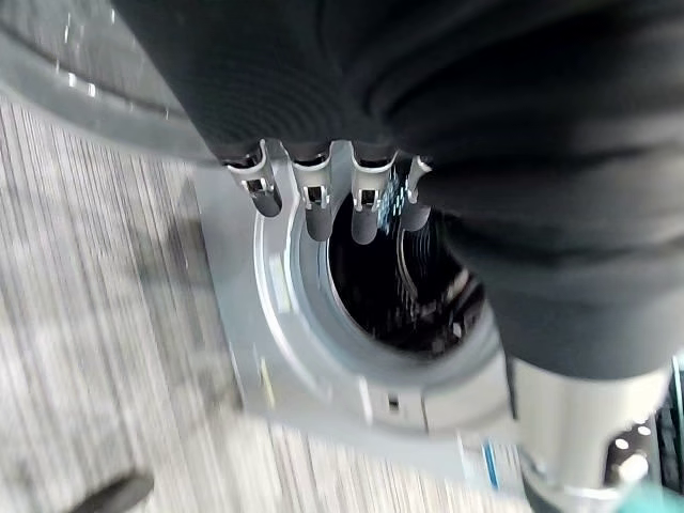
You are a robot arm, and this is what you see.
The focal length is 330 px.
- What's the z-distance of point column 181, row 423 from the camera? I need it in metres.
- Maybe 0.607 m.
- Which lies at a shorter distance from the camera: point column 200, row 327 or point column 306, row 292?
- point column 306, row 292
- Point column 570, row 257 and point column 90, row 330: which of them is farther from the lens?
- Farther: point column 90, row 330
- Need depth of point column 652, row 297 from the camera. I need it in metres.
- I'd estimate 0.061 m.
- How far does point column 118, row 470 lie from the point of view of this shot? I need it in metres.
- Close to 0.531 m.
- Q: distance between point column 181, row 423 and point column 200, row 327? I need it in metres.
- About 0.174 m.
